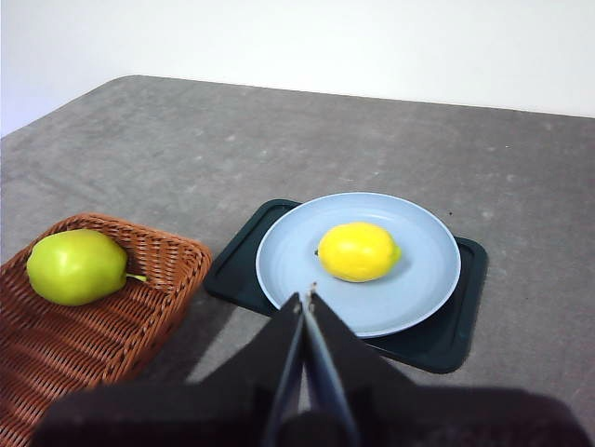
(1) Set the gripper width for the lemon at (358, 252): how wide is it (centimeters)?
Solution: Approximately 8.0 centimeters.
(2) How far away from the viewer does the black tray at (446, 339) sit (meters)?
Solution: Approximately 0.365 meters.
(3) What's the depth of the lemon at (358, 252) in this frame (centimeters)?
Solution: Approximately 38.5 centimeters.
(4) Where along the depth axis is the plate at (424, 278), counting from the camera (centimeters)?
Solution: Approximately 41.1 centimeters.
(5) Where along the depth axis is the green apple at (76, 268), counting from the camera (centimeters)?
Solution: Approximately 38.4 centimeters.
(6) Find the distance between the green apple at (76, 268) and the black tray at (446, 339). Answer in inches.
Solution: Approximately 13.2 inches.
